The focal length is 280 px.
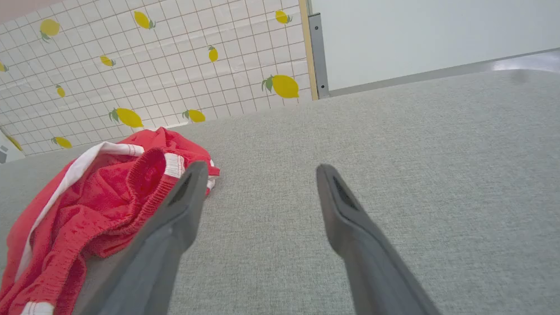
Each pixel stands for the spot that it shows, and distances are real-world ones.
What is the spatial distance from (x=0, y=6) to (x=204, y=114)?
71.7 cm

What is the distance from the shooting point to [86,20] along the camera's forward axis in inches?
30.14

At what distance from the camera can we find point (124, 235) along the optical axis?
224 millimetres

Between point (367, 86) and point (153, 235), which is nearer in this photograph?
point (153, 235)

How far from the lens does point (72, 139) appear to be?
1018 mm

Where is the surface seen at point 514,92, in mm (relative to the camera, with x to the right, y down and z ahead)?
(275, -76, 342)

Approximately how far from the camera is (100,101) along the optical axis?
92.7cm

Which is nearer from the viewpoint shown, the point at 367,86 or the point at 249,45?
the point at 249,45

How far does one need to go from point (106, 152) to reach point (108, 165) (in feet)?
0.05

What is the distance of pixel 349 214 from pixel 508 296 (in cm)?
14.4

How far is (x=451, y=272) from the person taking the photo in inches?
7.03

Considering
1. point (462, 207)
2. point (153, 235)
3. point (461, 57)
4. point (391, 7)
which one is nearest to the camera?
point (153, 235)

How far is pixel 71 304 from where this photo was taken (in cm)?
19.0

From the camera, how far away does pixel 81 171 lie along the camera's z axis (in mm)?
237

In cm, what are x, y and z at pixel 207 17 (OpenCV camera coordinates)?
(-21.1, -41.4, 77.7)

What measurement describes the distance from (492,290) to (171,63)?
0.92m

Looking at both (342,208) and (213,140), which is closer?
(342,208)

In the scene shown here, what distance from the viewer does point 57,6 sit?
0.74 m

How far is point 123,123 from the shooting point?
3.214 ft

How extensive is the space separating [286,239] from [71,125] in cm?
113.0

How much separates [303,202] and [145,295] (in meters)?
0.19

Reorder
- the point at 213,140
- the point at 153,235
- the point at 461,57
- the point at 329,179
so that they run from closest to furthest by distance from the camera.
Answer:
the point at 153,235 → the point at 329,179 → the point at 213,140 → the point at 461,57

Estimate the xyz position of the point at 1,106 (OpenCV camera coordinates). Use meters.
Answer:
(-1.065, -0.194, 0.925)
